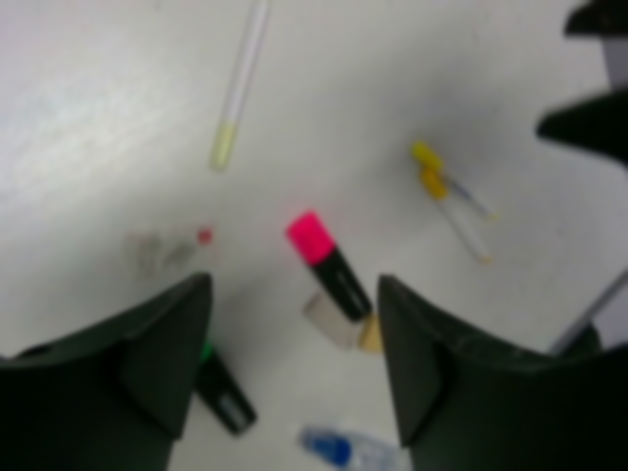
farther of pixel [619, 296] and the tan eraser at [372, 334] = pixel [619, 296]
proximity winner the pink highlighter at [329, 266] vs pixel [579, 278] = the pink highlighter at [329, 266]
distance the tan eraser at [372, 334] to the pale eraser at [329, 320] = 0.05 m
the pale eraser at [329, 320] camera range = 0.31 m
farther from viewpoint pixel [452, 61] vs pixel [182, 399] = pixel [452, 61]
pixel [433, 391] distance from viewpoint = 0.08 m
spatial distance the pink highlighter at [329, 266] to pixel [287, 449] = 0.16 m
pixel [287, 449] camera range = 0.32 m
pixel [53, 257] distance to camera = 0.23 m
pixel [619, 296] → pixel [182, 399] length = 0.61 m
